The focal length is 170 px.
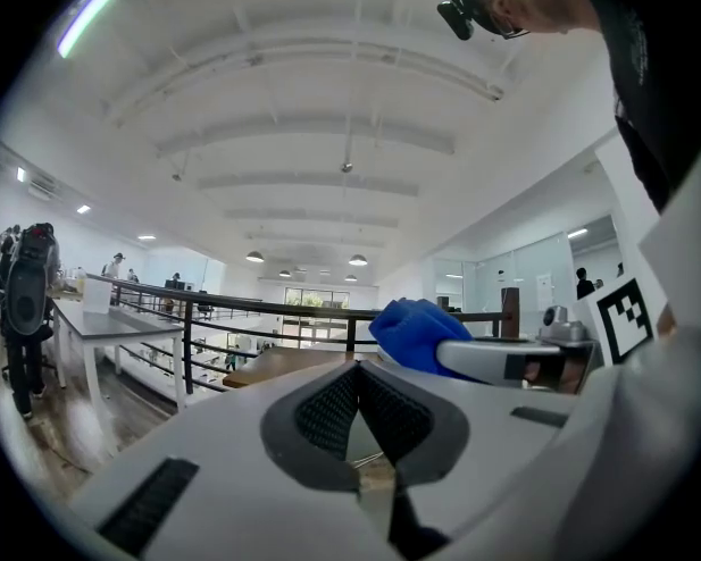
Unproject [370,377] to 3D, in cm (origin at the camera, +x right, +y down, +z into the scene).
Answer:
(1.2, 5.6, 9.2)

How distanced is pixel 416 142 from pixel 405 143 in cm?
18.4

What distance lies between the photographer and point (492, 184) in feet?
4.943

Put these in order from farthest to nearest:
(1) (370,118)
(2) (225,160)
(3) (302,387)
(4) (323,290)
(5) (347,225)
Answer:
(4) (323,290)
(5) (347,225)
(2) (225,160)
(1) (370,118)
(3) (302,387)

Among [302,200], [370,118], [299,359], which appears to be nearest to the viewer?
[299,359]

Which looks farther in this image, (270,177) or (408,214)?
(408,214)

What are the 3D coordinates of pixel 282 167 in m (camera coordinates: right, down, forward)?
(-1.384, -2.281, 2.967)

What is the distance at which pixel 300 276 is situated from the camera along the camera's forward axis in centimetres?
616.5

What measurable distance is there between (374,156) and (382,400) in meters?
3.525

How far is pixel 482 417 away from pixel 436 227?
3.399 metres

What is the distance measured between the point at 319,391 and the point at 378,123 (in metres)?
3.019

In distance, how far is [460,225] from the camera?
2.184 meters

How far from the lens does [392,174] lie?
310.7cm

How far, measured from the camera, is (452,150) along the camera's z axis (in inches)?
84.58

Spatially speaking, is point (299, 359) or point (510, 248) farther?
point (510, 248)

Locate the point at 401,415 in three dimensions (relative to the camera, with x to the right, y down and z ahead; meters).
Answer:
(0.023, 0.061, 0.065)

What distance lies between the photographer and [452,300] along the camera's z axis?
3.995 meters

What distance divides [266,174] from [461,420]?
4.305 metres

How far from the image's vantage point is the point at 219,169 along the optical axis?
8.890ft

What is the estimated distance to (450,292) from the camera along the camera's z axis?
4029mm

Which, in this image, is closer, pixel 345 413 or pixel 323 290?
pixel 345 413

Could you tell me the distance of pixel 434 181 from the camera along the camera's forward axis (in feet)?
9.641

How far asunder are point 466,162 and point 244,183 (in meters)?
4.232
